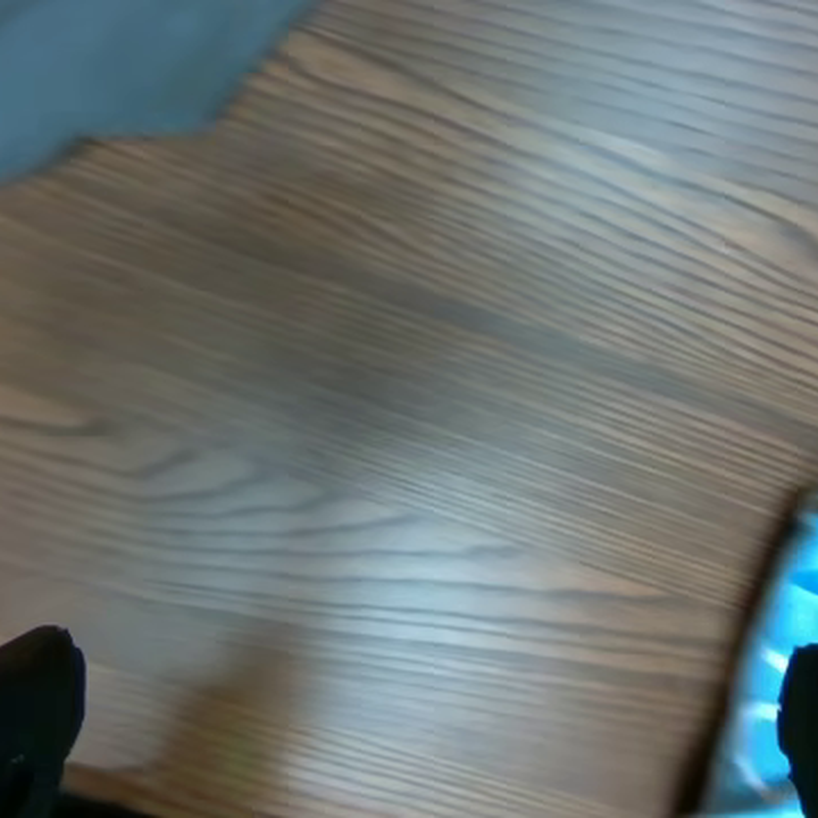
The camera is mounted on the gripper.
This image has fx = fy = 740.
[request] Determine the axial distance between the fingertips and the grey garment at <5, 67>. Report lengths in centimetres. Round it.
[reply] 15
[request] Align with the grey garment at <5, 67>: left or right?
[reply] left
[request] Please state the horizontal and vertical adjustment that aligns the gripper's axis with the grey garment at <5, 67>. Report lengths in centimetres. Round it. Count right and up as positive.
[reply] -11, 7
